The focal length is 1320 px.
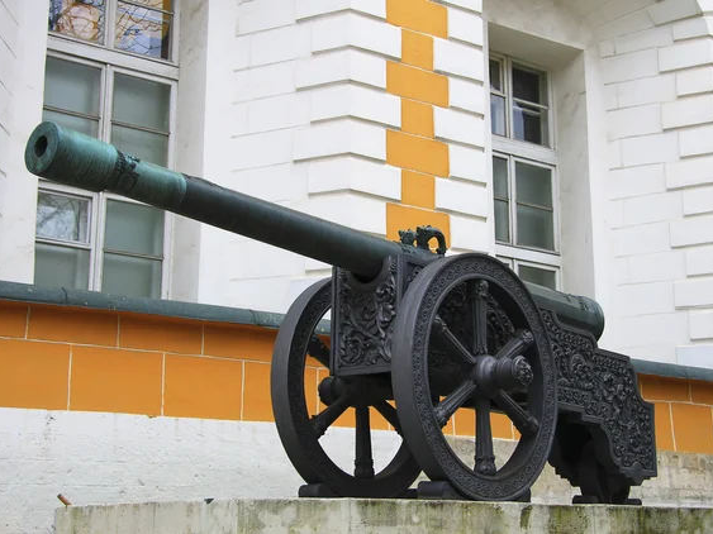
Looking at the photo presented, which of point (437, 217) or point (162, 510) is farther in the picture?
point (437, 217)

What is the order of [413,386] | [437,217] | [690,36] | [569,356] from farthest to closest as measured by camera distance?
1. [690,36]
2. [437,217]
3. [569,356]
4. [413,386]

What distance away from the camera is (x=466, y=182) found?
9344mm

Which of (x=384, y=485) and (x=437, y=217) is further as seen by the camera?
(x=437, y=217)

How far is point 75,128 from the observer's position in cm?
900

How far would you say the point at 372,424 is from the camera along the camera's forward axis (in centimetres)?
801

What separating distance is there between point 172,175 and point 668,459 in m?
5.85

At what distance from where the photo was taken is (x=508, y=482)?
5.41 meters

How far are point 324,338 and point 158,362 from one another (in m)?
1.16

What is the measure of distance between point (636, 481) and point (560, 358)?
2.67ft

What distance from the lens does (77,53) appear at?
9.17 metres

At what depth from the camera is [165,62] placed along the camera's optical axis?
9.59m

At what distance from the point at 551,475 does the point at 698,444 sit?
1.73m

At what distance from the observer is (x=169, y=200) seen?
15.5ft

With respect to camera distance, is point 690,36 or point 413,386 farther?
point 690,36

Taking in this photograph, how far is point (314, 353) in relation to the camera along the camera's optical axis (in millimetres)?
5887

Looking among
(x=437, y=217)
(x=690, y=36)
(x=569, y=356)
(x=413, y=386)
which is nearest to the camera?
(x=413, y=386)

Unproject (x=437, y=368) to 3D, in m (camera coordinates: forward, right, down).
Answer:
(5.54, 0.34, 0.43)

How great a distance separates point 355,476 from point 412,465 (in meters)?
0.33

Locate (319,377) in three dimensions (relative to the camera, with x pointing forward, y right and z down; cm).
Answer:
(785, -22, 66)

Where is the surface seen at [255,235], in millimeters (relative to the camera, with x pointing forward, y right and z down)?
(5074, -388, -119)

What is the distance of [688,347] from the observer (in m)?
10.7

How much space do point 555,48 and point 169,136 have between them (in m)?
4.00
